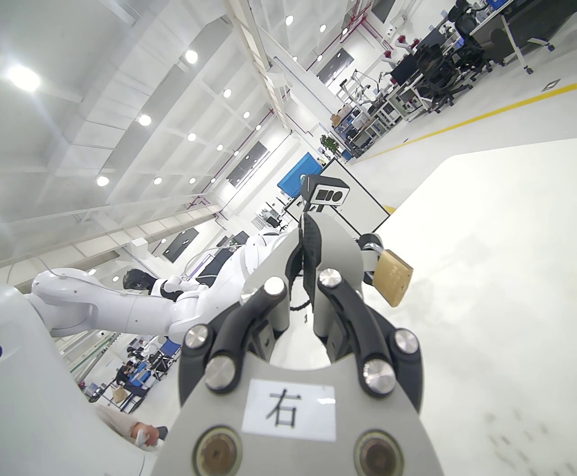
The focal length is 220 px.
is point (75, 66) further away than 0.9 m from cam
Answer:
Yes
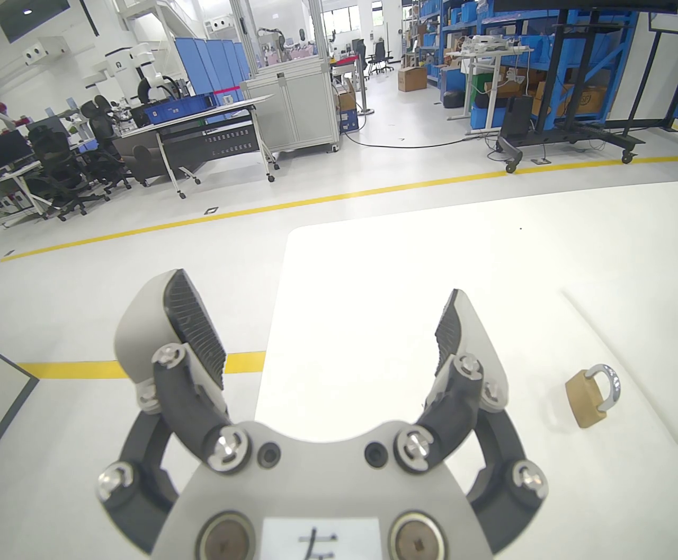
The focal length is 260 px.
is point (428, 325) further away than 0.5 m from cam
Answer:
No
